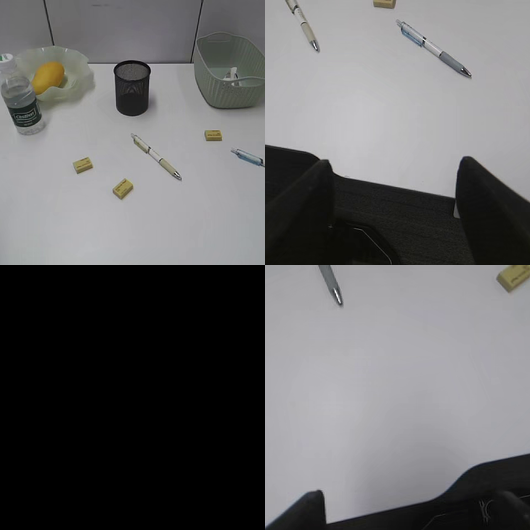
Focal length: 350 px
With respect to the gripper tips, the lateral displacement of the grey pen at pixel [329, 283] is 3 inches to the left.
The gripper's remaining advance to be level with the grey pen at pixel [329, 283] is 11 inches.
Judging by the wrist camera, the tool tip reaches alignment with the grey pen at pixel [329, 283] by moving up.
